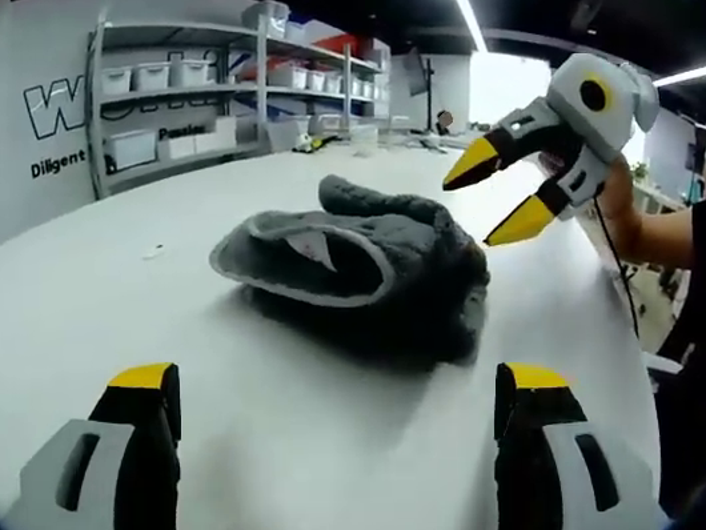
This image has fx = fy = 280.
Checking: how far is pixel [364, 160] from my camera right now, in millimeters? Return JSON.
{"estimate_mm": 1010}

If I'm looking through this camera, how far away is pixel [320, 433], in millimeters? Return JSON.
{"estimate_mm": 138}

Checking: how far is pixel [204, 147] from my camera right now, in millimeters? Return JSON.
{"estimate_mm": 1987}

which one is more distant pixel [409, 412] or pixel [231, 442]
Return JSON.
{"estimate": "pixel [409, 412]"}

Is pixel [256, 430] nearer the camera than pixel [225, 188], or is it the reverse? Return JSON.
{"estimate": "pixel [256, 430]"}

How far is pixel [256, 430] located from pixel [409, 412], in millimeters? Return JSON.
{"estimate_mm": 90}

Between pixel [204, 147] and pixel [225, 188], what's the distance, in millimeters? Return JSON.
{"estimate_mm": 1829}

